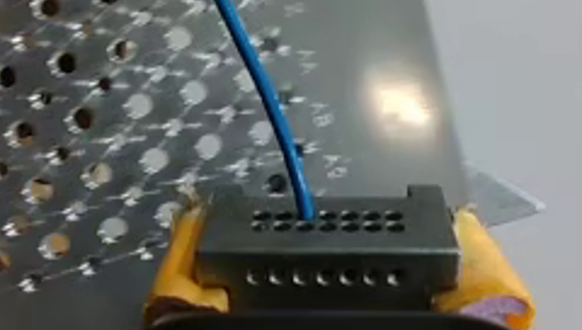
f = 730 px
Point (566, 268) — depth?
0.30 metres
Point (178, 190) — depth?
0.26 metres
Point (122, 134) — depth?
0.26 metres
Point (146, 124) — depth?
0.26 metres
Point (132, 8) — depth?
0.25 metres
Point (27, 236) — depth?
0.25 metres
